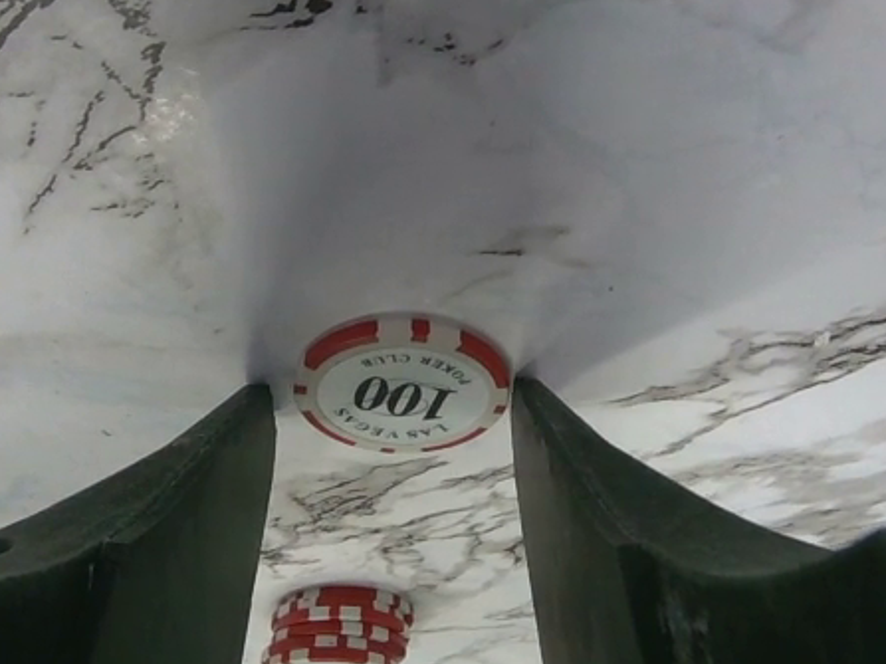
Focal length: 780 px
### In this image, how far are the gripper's fingertips from the red-and-white round chip seen at (385,383)?
About 0.3 inches

